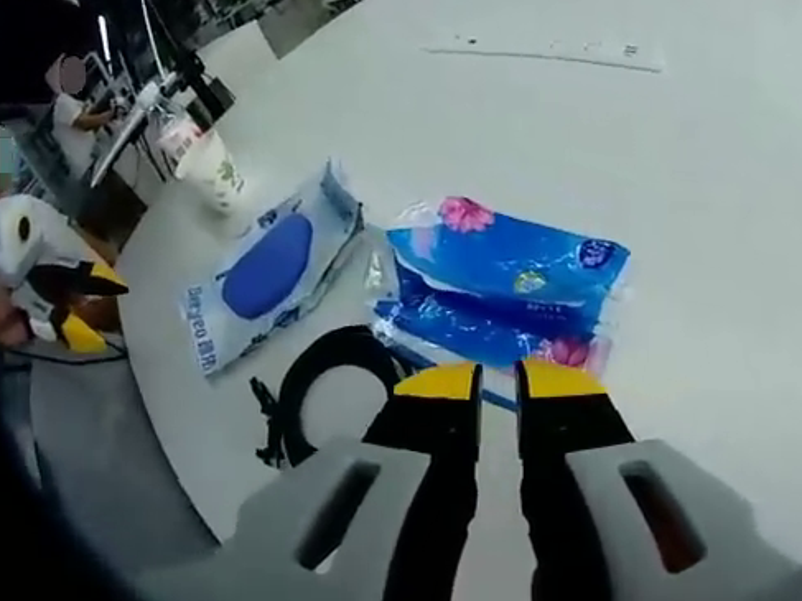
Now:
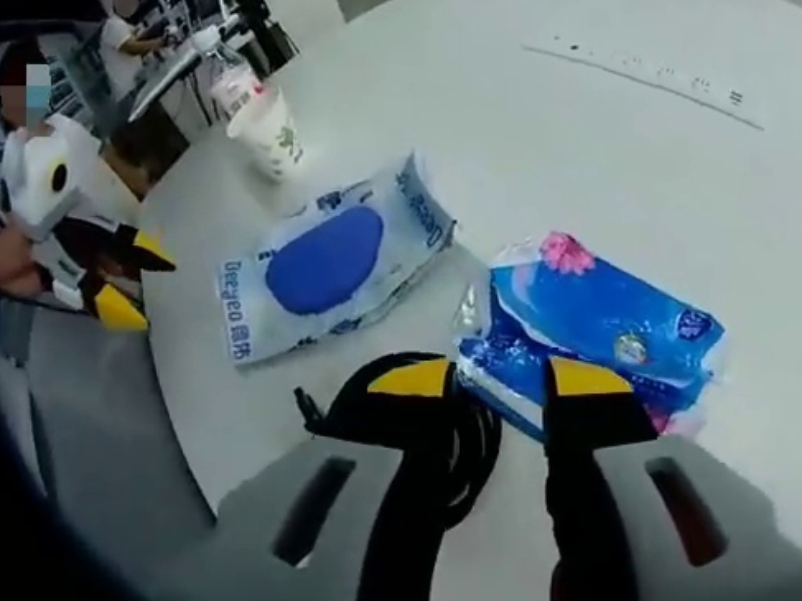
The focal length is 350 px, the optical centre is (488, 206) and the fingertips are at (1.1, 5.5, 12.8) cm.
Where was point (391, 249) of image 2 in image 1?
[318, 244]
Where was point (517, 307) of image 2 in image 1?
[416, 262]
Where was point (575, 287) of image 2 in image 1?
[475, 241]
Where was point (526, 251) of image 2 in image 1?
[424, 215]
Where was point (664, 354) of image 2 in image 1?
[565, 283]
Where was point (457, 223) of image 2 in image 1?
[363, 206]
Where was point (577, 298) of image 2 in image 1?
[476, 249]
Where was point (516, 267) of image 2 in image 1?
[414, 229]
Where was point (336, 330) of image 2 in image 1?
[280, 322]
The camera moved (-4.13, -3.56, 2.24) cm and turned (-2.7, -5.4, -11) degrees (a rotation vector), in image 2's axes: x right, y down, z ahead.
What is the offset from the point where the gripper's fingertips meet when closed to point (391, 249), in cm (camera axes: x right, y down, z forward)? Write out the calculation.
In image 1: (318, 244)
Lens distortion: small
Without the rotation = (318, 244) rotated by (2.7, 5.4, 11) degrees = (355, 198)
Disparity in y = 198 - 249 = -51 px
Pixels from centre = 198 - 206 = -8 px
Depth = (focal length * move down - pixels from centre * move ahead) / disparity = (350 * (-3.56) - (-8) * 2.24) / (-51) = (-1246 - (-17.92)) / (-51) = -1228.08 / (-51) = 24.1 cm
Right of the camera ≈ -6.9 cm
Down from the camera ≈ 3.1 cm
Offset = (right, down, depth) - fingertips = (-6.9, 3.1, 24.1) - (1.1, 5.5, 12.8) = (-8.0, -2.4, 11.3) cm
Between the fingers? no
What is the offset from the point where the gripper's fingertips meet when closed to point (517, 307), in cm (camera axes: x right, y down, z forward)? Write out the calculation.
In image 1: (416, 262)
Lens distortion: small
Without the rotation = (416, 262) rotated by (2.7, 5.4, 11) degrees = (442, 233)
Disparity in x = 442 - 517 = -75 px
Pixels from centre = 442 - 488 = -46 px
Depth = (focal length * move right - pixels from centre * move ahead) / disparity = (350 * (-4.13) - (-46) * 2.24) / (-75) = (-1445.5 - (-103.04)) / (-75) = -1342.46 / (-75) = 17.9 cm
Right of the camera ≈ 1.6 cm
Down from the camera ≈ 5.4 cm
Offset = (right, down, depth) - fingertips = (1.6, 5.4, 17.9) - (1.1, 5.5, 12.8) = (0.5, -0.1, 5.1) cm
Between the fingers? no
